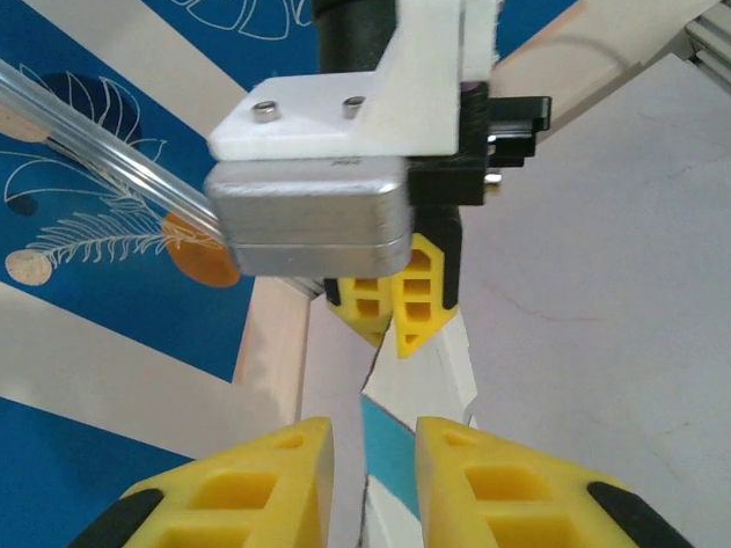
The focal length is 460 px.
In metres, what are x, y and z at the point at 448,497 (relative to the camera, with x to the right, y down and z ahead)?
(0.011, 0.030, 0.062)

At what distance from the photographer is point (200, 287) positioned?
2.461 feet

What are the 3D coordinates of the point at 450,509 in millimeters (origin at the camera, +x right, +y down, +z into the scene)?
(11, 31, 60)

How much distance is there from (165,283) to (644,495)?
2.149 ft

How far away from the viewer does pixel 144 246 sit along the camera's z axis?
0.708 metres

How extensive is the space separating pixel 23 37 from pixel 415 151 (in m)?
0.764

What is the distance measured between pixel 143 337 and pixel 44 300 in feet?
0.416

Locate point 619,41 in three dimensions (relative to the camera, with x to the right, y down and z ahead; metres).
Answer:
(0.341, -0.313, 0.603)

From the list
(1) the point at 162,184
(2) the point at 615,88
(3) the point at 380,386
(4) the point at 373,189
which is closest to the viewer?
(4) the point at 373,189

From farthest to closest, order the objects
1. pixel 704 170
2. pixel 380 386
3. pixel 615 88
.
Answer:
pixel 615 88
pixel 704 170
pixel 380 386

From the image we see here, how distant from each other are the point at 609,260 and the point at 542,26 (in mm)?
327

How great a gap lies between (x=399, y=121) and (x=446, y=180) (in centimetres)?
1.5

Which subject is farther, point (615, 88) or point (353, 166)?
point (615, 88)

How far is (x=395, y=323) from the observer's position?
180 millimetres

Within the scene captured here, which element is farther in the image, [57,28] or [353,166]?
[57,28]

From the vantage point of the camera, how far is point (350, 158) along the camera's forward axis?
0.293 ft

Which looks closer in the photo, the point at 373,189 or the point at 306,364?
the point at 373,189

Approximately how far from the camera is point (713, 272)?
413 millimetres

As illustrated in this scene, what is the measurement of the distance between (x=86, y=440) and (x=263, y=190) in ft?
1.863

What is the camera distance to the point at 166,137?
2.366 ft

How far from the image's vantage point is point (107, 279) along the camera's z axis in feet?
2.081

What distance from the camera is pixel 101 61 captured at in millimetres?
634

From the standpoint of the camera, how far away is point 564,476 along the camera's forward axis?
6.6 cm
